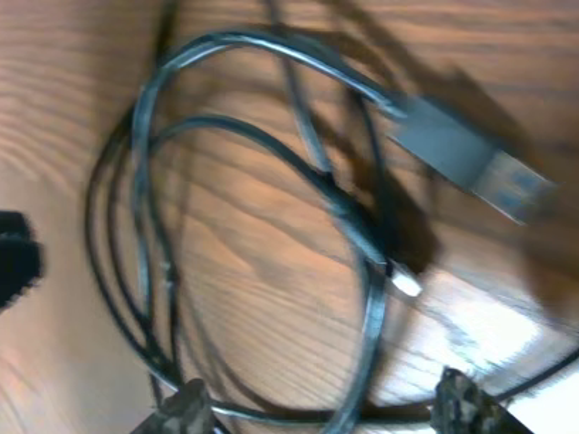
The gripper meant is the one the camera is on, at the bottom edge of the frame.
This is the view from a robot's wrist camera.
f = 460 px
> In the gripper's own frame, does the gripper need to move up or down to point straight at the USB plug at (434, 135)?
Move the gripper up.
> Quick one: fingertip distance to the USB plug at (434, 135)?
That's about 7.5 centimetres.
